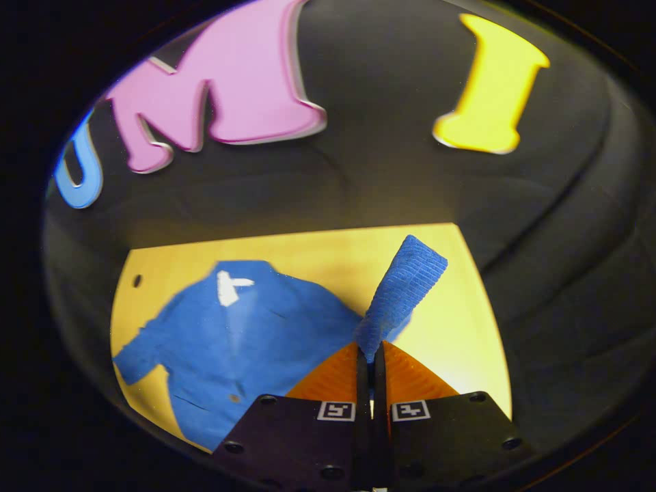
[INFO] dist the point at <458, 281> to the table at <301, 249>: 37.8 centimetres
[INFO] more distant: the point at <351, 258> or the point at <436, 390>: the point at <351, 258>
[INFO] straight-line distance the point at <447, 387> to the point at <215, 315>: 48.7 centimetres
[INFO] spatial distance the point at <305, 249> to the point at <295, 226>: 6.6 centimetres
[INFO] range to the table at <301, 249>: 52.5 centimetres
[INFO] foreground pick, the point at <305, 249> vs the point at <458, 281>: the point at <458, 281>
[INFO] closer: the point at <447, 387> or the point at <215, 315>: the point at <447, 387>
